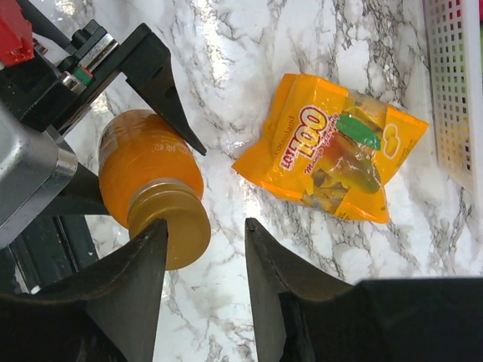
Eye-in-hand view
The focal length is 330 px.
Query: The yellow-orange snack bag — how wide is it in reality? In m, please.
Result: 0.147 m
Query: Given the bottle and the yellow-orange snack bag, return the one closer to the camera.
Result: The bottle
